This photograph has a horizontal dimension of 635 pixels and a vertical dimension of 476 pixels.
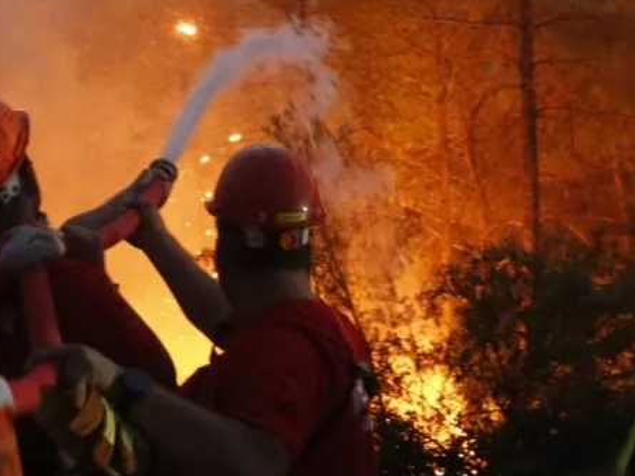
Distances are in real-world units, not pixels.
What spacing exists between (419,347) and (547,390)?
2.67 feet

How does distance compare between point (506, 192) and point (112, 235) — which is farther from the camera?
point (506, 192)

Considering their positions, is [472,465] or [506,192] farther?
[506,192]

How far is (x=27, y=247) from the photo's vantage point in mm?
2452

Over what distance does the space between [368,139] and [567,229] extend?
6.55ft

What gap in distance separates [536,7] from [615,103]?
3.80 ft

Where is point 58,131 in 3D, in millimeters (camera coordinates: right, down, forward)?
(-2728, -1122, 12119)

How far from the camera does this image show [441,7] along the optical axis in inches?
435

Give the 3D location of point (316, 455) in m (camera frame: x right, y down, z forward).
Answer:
(0.00, 0.40, 2.18)

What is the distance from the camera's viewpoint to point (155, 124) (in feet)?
39.6

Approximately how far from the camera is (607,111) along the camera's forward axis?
1109 cm

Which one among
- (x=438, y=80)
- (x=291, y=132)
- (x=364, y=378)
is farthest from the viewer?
(x=438, y=80)

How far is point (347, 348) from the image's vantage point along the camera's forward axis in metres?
2.21

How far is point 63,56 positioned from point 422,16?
3961mm

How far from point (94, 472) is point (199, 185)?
8.70 meters

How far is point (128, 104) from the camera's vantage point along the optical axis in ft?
39.9

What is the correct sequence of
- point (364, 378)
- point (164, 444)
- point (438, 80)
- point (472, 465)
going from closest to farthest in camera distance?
1. point (164, 444)
2. point (364, 378)
3. point (472, 465)
4. point (438, 80)

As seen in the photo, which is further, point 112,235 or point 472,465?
point 472,465

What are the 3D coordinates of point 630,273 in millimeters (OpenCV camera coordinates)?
(1916, 213, 7350)

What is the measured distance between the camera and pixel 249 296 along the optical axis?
238 centimetres

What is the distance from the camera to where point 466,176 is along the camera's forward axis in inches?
450

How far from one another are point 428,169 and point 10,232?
29.7 feet

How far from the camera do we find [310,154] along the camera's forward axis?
379 inches
